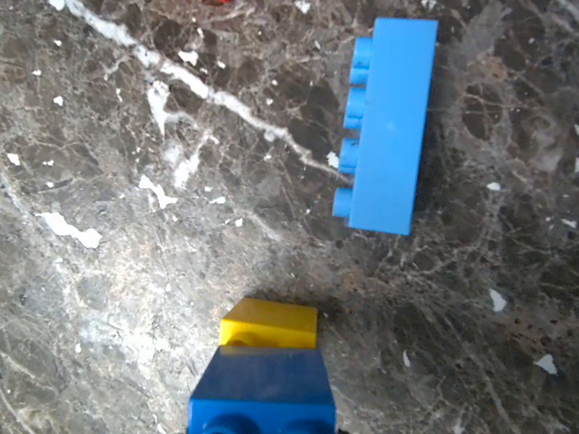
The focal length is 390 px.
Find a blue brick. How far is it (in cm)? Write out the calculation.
Position in the image: (393, 58)
Edges: (344, 118), (424, 128)
Apparent size = √((424 − 344)² + (128 − 118)²) = 81 px
Real size ≈ 2.7 cm
Distance = focal length × real size ÷ apparent size = 390 × 2.7 ÷ 81 = 13.0 cm
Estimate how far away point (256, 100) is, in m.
0.164
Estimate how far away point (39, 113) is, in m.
0.181
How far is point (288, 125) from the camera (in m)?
0.162
